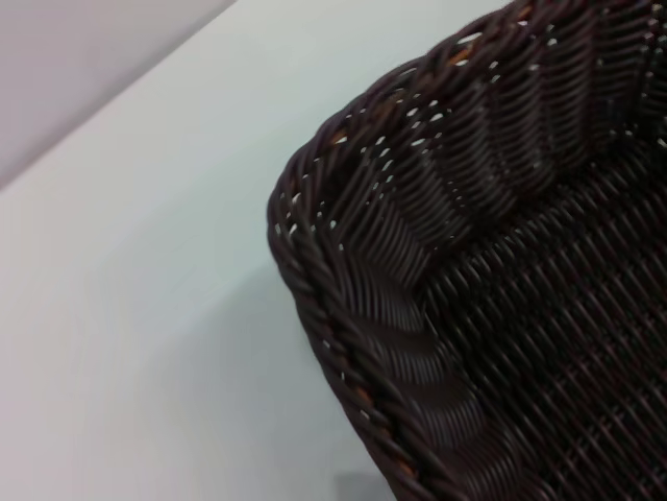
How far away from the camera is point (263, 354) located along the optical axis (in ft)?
1.200

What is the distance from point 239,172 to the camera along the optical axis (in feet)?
1.345

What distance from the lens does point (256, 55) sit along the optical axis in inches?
17.33

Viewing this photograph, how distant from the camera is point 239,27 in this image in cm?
45.2

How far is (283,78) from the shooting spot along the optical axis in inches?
16.88

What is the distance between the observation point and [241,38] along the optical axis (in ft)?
1.473

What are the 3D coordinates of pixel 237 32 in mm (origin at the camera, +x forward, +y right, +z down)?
(451, -63, -156)

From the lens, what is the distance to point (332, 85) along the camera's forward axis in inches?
16.50

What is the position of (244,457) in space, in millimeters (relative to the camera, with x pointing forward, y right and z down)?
(346, -45, 111)

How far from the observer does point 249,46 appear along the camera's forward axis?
445mm
